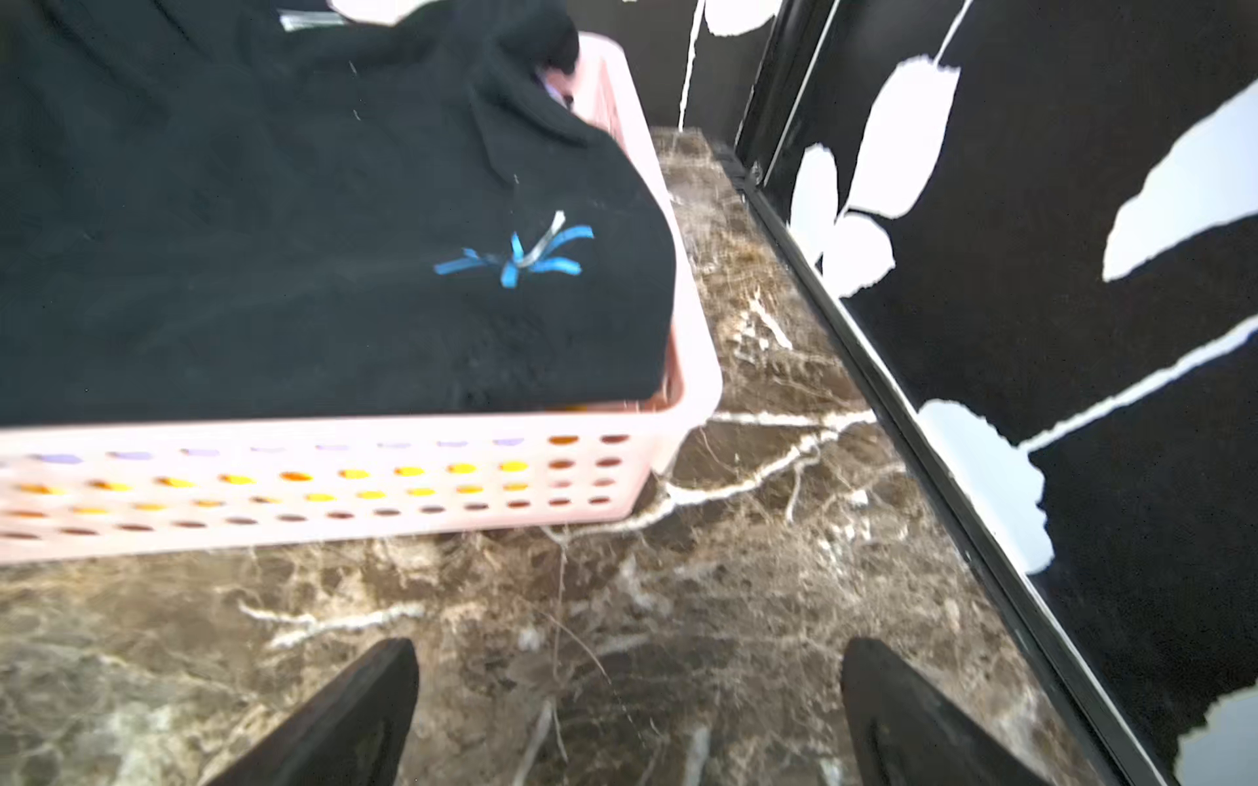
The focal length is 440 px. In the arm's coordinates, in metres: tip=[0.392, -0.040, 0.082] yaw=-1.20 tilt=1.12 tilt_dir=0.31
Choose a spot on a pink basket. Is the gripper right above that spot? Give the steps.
Pink basket: at (146, 486)
Spot straight below the gripper: (601, 696)
Error right in the image ≈ -0.128 m
Error up in the image ≈ 0.036 m
Image right, in the arm's axes = (cos(yaw), sin(yaw)) = (cos(-1.20), sin(-1.20)) = (0.362, -0.932)
Image up, in the arm's axes = (-sin(yaw), cos(yaw)) = (0.932, 0.362)
Move = error right × image right + error up × image up = -0.128 × (0.362, -0.932) + 0.036 × (0.932, 0.362) = (-0.013, 0.132) m
New position = tip + move = (0.392, -0.040) + (-0.013, 0.132) = (0.379, 0.092) m
Distance to move = √((-0.013)² + 0.132²) = 0.133 m
Lined up (within 0.02 m)? 0.133 ≥ 0.02, so no
